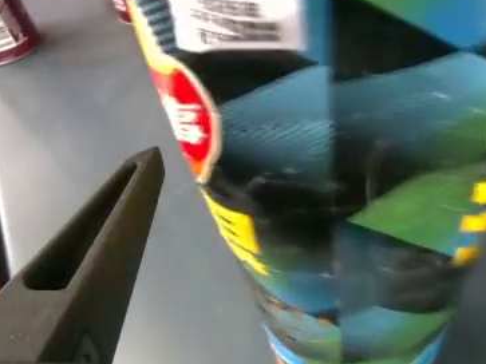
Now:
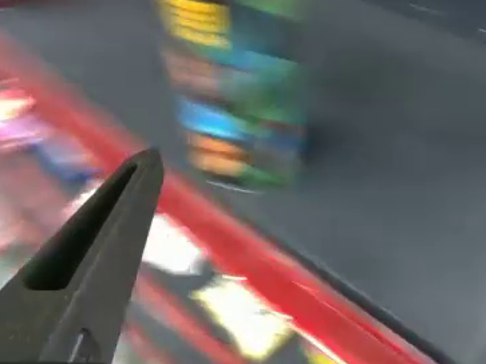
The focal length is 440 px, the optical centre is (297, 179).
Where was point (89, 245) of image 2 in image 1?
on the gripper
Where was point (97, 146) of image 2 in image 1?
out of view
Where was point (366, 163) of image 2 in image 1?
out of view
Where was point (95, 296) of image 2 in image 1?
on the gripper
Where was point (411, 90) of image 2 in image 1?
out of view
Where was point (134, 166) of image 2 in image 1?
on the gripper
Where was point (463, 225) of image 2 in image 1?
out of view
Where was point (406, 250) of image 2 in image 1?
out of view
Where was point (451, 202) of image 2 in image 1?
out of view
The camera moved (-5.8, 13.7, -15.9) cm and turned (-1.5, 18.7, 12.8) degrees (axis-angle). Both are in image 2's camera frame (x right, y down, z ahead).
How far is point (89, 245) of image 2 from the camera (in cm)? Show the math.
Match in image 1: it moves with the camera, so can't triangulate
Estimated depth ≈ 9.0 cm
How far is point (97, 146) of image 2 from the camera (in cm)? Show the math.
Match in image 1: out of view, so can't triangulate
Estimated depth ≈ 33.4 cm
